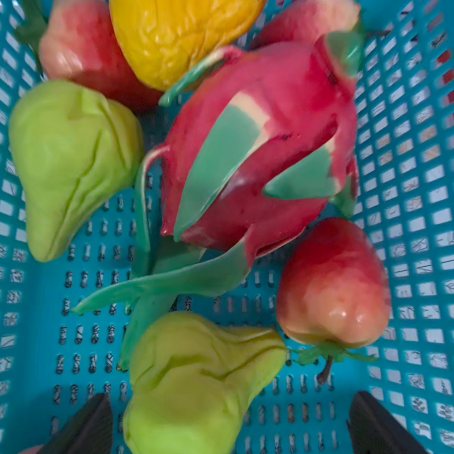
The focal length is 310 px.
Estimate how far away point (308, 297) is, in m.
0.158
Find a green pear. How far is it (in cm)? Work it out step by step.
Location: (201, 370)
Endpoints: (134, 353), (242, 417)
Size in pixels = sqrt((242 - 134)^2 + (417 - 353)^2) = 126 px
True size: about 5.6 cm
Depth = focal length * true size / size in pixels = 310 * 5.6 / 126 = 13.8 cm
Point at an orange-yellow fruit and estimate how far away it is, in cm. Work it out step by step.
Location: (183, 11)
Endpoints: (114, 28), (249, 28)
Size in pixels = 249 - 114 = 135 px
True size: about 7.2 cm
Depth = focal length * true size / size in pixels = 310 * 7.2 / 135 = 16.5 cm
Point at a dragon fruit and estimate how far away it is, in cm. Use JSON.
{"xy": [256, 149], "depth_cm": 11.8}
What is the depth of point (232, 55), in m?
0.145
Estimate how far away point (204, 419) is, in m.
0.128
